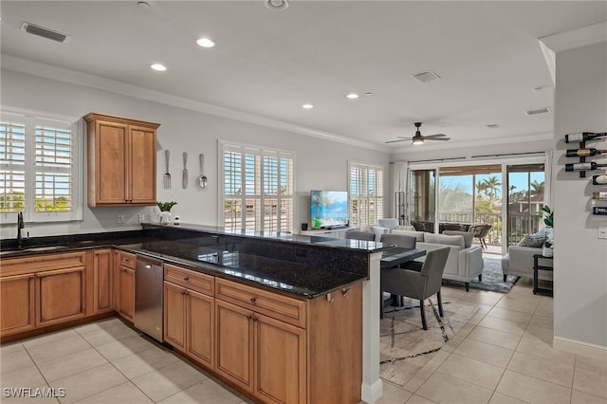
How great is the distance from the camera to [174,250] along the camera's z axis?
11.4ft

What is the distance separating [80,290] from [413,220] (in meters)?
8.22

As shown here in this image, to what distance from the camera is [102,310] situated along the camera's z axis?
12.8 ft

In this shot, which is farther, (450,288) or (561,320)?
(450,288)

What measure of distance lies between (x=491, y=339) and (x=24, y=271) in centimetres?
477

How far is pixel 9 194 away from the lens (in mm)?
3609

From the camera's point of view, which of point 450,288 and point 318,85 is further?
point 450,288

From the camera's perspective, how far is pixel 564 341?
10.4 ft

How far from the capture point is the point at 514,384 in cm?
265

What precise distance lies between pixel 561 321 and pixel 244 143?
4877mm

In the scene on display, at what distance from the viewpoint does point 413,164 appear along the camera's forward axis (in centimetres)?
957

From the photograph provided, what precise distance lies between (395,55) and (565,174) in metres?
1.97

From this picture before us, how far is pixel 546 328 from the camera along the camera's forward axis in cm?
375

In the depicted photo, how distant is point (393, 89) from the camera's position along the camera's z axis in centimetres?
452

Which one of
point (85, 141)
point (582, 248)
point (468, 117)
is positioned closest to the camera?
point (582, 248)

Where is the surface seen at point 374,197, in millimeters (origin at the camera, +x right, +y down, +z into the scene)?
(1934, -117, 9203)

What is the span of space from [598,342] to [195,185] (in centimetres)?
505

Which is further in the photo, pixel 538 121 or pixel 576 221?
pixel 538 121

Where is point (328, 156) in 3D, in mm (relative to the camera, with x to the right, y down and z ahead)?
(572, -1025, 7648)

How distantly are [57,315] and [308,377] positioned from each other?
307 centimetres

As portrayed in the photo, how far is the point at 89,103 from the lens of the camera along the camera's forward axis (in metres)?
4.15

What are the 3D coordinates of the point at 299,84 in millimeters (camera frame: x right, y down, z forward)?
(-55, -1516, 4352)

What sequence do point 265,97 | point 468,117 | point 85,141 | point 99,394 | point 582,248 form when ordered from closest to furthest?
point 99,394 → point 582,248 → point 85,141 → point 265,97 → point 468,117
